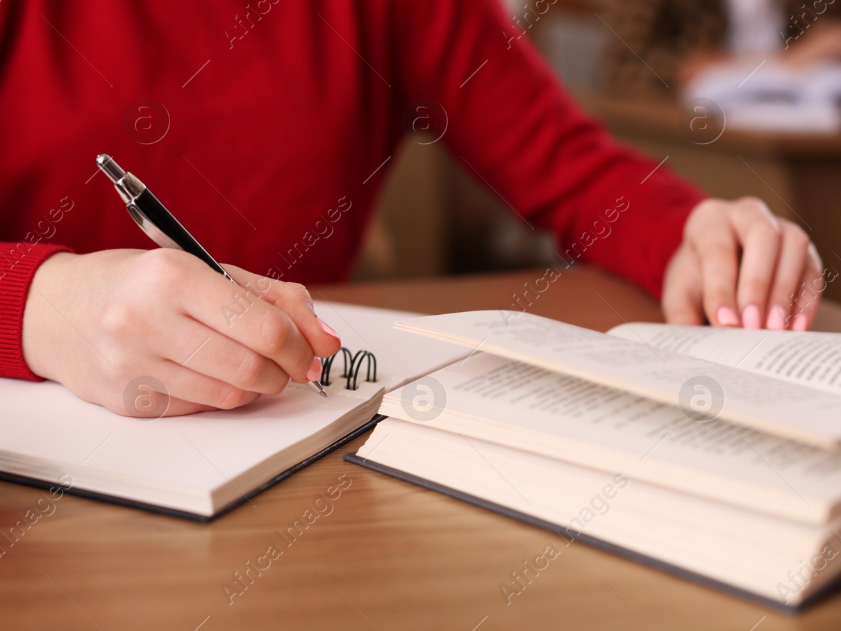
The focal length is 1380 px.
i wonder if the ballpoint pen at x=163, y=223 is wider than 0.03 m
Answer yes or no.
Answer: no
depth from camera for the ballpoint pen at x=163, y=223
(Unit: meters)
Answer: about 0.534 m
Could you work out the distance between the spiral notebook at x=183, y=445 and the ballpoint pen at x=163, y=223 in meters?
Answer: about 0.092 m
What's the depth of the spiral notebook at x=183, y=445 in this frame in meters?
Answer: about 0.490 m
